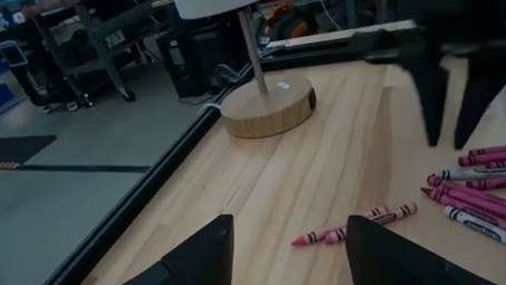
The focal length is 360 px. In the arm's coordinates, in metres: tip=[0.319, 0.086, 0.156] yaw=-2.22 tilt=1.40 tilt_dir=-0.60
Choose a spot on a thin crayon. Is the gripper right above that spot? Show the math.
Thin crayon: at (470, 221)
Spot straight below the gripper: below the image
Error right in the image ~ 0.124 m
Error up in the image ~ 0.142 m
Image right, in the arm's axes = (cos(yaw), sin(yaw)) = (cos(-2.22), sin(-2.22)) = (-0.605, -0.797)
Image up, in the arm's axes = (-sin(yaw), cos(yaw)) = (0.797, -0.605)
Move = error right * image right + error up * image up = 0.124 * (-0.605, -0.797) + 0.142 * (0.797, -0.605) = (0.038, -0.185) m
Target = tip + move = (0.319, 0.086) + (0.038, -0.185) = (0.357, -0.099) m
Distance to move = sqrt(0.038**2 + (-0.185)**2) = 0.189 m
Lined up (within 0.02 m)? 0.189 >= 0.02, so no
